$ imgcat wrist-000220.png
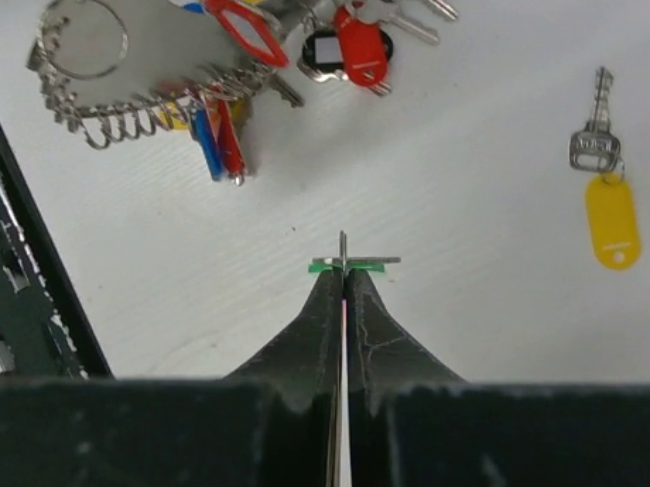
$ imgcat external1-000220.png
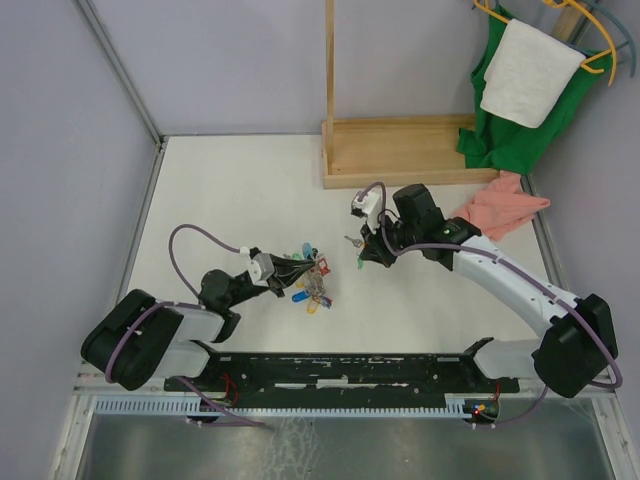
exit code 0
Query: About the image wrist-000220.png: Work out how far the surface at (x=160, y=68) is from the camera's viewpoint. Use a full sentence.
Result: Seen from the camera, the surface at (x=160, y=68) lies at a depth of 0.175 m.
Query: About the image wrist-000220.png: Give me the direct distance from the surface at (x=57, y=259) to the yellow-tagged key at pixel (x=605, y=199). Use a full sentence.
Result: A straight line from the surface at (x=57, y=259) to the yellow-tagged key at pixel (x=605, y=199) would be 0.304 m long.
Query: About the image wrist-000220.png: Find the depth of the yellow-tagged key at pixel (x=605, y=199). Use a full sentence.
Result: Measured from the camera, the yellow-tagged key at pixel (x=605, y=199) is 0.266 m away.
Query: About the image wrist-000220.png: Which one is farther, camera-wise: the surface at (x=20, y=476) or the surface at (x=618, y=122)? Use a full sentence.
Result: Looking at the surface at (x=20, y=476) and the surface at (x=618, y=122), the one further back is the surface at (x=618, y=122).
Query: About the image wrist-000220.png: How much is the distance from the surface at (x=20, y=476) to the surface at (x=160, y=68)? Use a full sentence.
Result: Going straight from the surface at (x=20, y=476) to the surface at (x=160, y=68) covers 0.163 m.
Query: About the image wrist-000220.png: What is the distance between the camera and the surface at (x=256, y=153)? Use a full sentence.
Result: The distance from the camera to the surface at (x=256, y=153) comes out to 0.302 m.
